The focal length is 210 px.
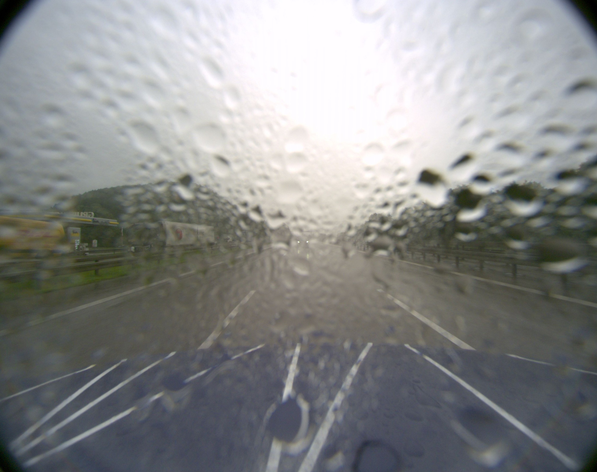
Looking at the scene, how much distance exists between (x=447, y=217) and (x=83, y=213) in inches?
2557

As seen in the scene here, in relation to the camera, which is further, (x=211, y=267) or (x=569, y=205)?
(x=569, y=205)

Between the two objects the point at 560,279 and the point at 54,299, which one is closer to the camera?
the point at 560,279

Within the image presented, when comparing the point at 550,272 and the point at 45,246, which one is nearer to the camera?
the point at 550,272

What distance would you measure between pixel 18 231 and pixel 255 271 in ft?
46.0

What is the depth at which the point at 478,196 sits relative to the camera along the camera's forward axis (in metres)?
37.6

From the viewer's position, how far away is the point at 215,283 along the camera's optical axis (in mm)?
7742

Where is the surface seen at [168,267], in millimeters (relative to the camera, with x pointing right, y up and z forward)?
(-8100, -1791, 12927)

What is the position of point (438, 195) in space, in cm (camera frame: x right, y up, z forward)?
(3099, 958, 4688)

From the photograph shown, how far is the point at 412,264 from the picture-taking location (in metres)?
11.5

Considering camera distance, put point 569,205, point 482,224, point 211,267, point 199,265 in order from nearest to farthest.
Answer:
point 211,267
point 199,265
point 569,205
point 482,224

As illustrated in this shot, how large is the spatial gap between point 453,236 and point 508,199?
1012 centimetres

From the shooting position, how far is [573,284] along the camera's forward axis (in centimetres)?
579

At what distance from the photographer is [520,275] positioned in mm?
7786

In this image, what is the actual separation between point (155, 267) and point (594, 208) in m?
38.3

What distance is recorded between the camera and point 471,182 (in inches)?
1615

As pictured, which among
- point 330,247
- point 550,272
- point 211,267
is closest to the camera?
point 330,247

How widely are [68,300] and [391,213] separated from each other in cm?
8148

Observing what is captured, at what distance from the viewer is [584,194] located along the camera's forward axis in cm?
2298

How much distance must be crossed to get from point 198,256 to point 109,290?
11.7 metres

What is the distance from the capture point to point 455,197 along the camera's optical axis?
41152mm

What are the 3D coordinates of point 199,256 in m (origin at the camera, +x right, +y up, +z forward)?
(-8.97, -1.61, 18.80)

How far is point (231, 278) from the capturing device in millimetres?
8788
